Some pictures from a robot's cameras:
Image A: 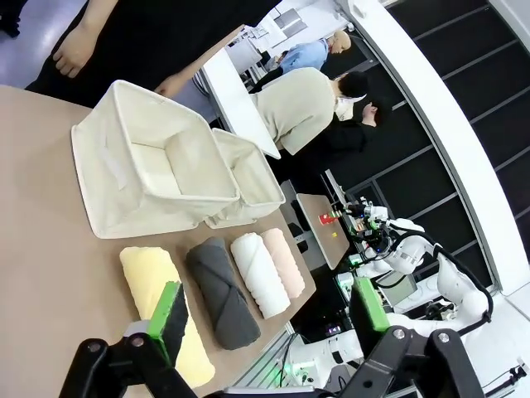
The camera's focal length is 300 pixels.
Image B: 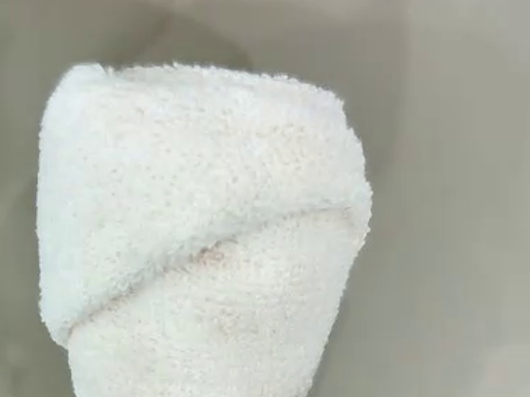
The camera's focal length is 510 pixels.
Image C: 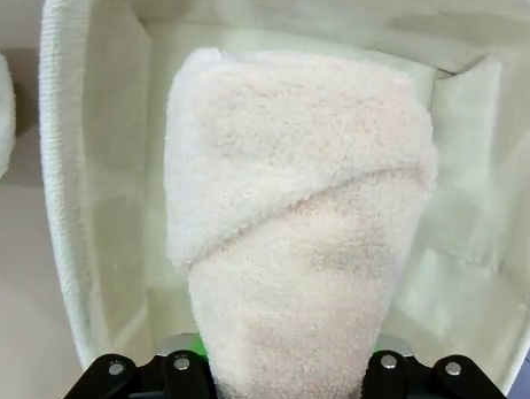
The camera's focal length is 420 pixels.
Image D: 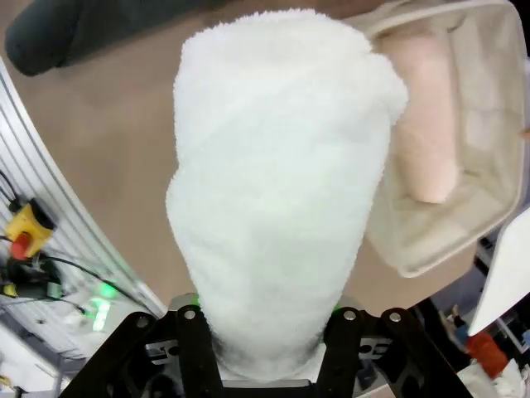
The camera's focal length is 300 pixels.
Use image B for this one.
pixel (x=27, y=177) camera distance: 15.6cm.
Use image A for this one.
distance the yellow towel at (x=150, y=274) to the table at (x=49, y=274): 14.4cm.
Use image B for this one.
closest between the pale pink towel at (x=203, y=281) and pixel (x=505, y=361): The pale pink towel at (x=203, y=281).
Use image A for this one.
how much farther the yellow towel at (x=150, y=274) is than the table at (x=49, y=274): 9.0cm.
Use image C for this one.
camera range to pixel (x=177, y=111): 9.6cm.
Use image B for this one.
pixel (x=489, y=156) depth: 16.6cm.
